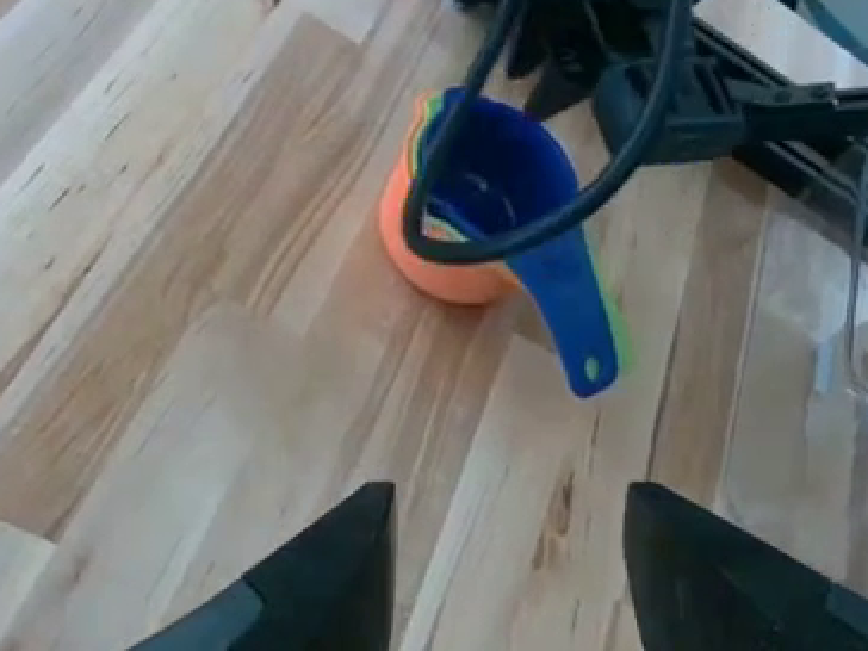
Pointing the TCP at the blue cup at (x=492, y=175) means moving it in the image up.
The axial distance from the jaws to the blue cup at (x=492, y=175) is 270 mm.
